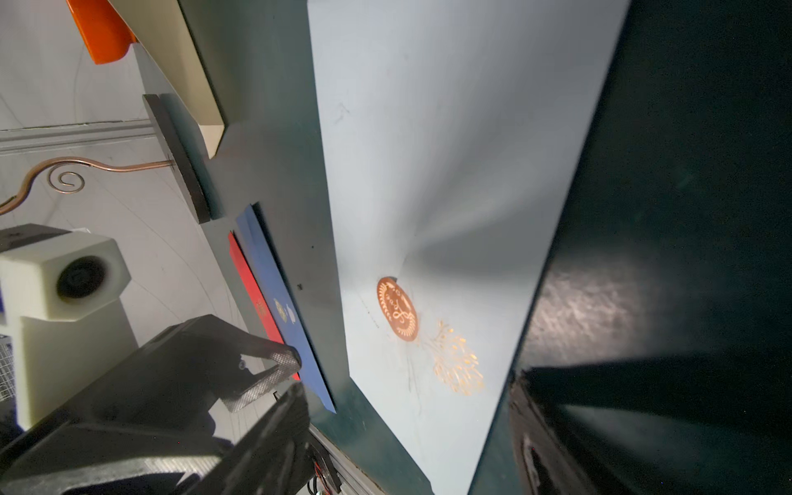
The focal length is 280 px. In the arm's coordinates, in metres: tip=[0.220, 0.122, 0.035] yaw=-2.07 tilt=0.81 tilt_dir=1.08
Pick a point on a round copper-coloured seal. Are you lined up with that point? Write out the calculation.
Round copper-coloured seal: at (397, 308)
Where the gripper would land if it went straight down: (455, 353)
Gap right in the picture: about -0.034 m
Gap up in the picture: about 0.001 m
Picture right, in the arm's axes = (cos(yaw), sin(yaw)) = (cos(-2.07), sin(-2.07)) = (-0.479, -0.878)
Picture up, in the arm's axes = (-sin(yaw), cos(yaw)) = (0.878, -0.479)
Move = gap right * picture right + gap up * picture up = -0.034 * (-0.479, -0.878) + 0.001 * (0.878, -0.479) = (0.017, 0.029) m
New position = tip + move = (0.220, 0.122) + (0.017, 0.029) = (0.237, 0.151) m
Length of the move = sqrt(0.017^2 + 0.029^2) = 0.034 m
Lined up (within 0.02 m)? 0.034 >= 0.02, so no
